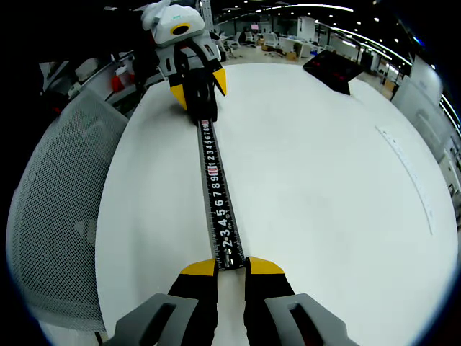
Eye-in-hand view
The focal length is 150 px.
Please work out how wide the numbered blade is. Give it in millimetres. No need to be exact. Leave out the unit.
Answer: 24
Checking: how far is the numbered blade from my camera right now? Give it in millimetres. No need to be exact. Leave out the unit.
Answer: 117
